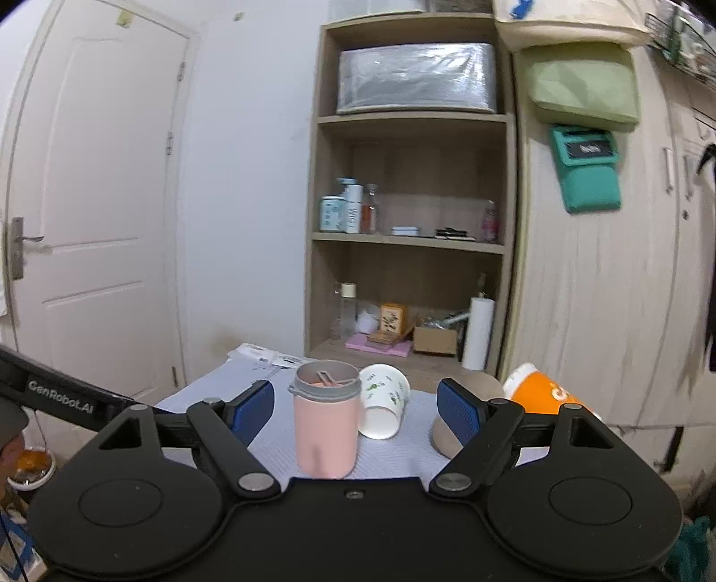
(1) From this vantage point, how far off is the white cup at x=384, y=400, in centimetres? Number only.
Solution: 37.7
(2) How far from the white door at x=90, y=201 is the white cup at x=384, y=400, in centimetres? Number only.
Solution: 125.1
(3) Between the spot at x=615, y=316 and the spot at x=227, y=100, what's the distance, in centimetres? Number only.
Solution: 160.3
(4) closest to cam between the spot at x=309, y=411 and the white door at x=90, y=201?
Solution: spot at x=309, y=411
